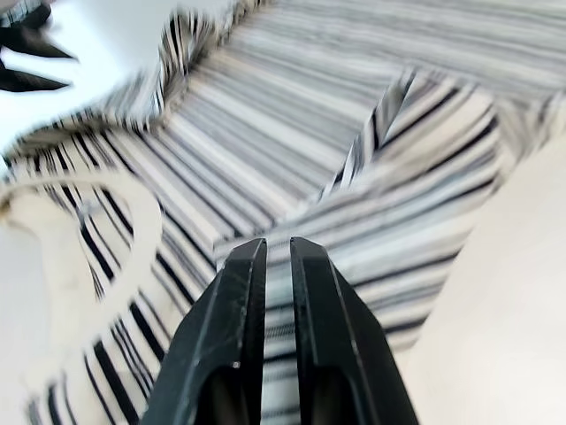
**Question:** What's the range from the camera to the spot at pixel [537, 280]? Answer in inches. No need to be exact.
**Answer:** about 4 in

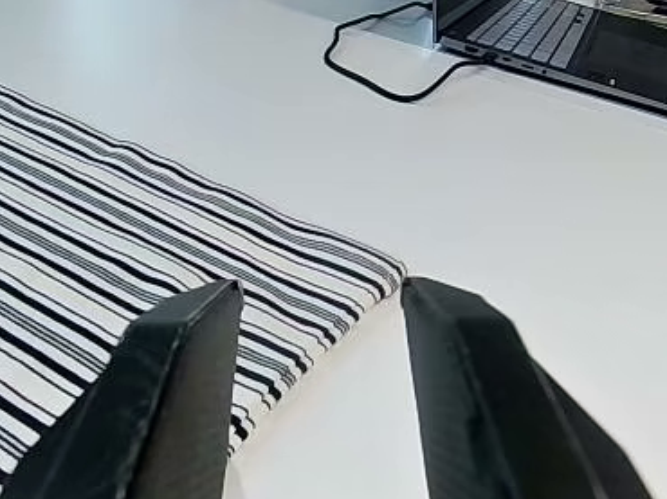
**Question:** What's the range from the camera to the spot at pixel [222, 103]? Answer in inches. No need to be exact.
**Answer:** about 15 in

